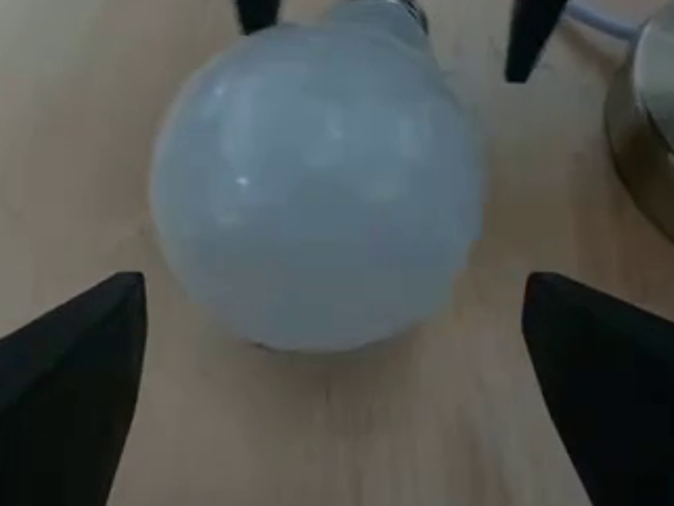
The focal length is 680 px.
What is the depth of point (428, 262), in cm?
10.4
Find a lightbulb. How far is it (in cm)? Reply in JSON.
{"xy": [317, 189], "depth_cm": 9.9}
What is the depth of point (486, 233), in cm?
15.1
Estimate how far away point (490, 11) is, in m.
0.198
